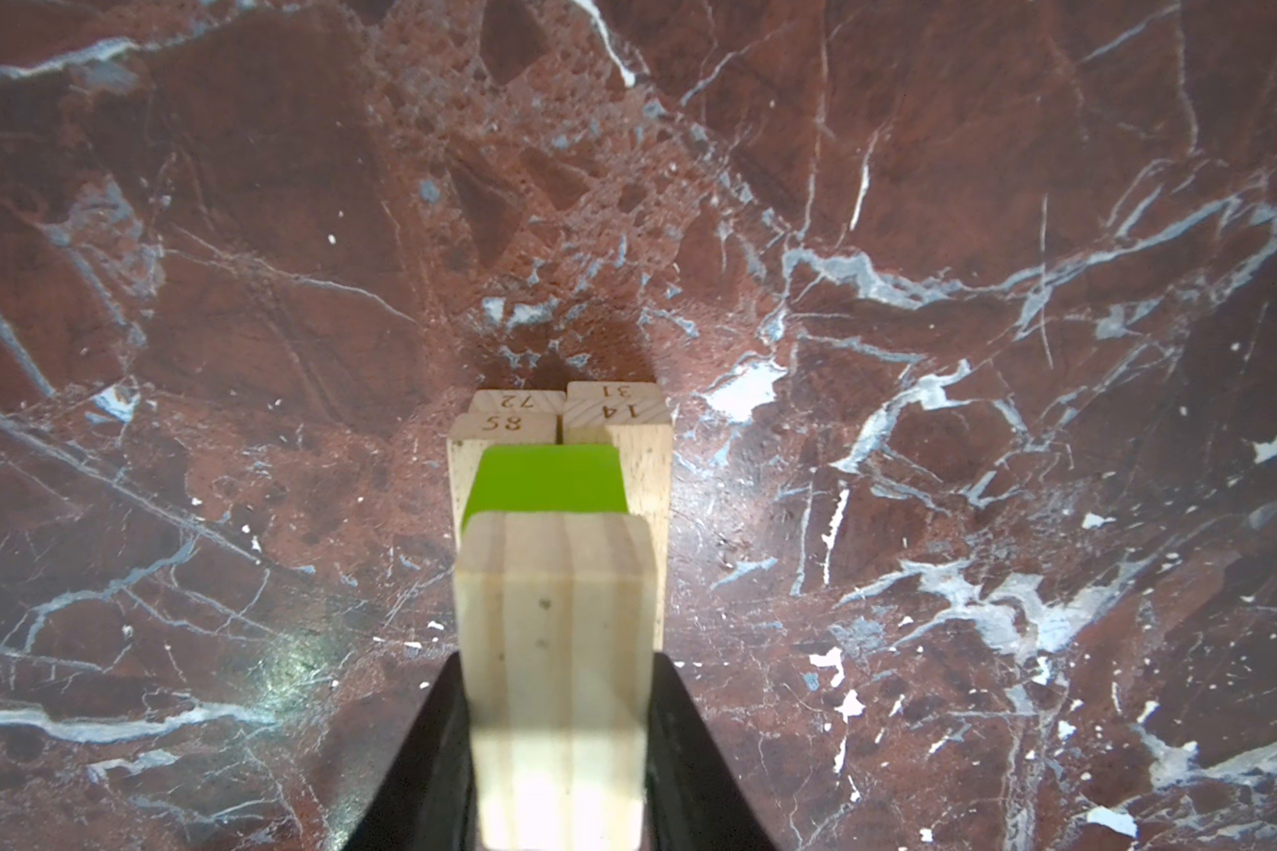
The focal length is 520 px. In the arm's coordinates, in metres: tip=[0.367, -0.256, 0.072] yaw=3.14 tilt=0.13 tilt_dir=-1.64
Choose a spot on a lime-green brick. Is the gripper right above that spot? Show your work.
Lime-green brick: at (531, 478)
Where the gripper would land: (567, 690)
Offset right in the image ≈ -0.006 m
Offset up in the image ≈ 0.033 m
Image right, in the arm's axes = (cos(yaw), sin(yaw)) = (cos(3.14), sin(3.14)) = (-1.000, 0.002)
Image up, in the arm's axes = (-sin(yaw), cos(yaw)) = (-0.002, -1.000)
Move = offset right * image right + offset up * image up = -0.006 * (-1.000, 0.002) + 0.033 * (-0.002, -1.000) = (0.006, -0.033) m
Goal = tip + move = (0.367, -0.256) + (0.006, -0.033) = (0.373, -0.289) m
Distance to move = sqrt(0.006^2 + (-0.033)^2) = 0.034 m
Lined up (within 0.02 m)? 0.034 >= 0.02, so no
